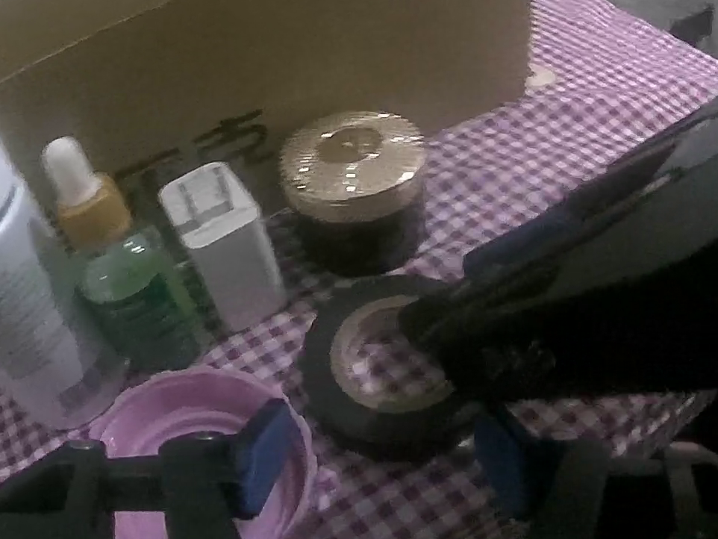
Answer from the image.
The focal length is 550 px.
What is the camera-relative position of the white charger, in millimetres, with the axes x right, y down, z forward? -> -53, -13, 177
With the camera at the origin and axes x right, y down, z forward, what are the coordinates of the dropper bottle in millimetres? -> -79, -1, 160
With the camera at the origin and axes x right, y down, z forward, what are the coordinates of the gold-lidded jar in millimetres? -> -12, -32, 188
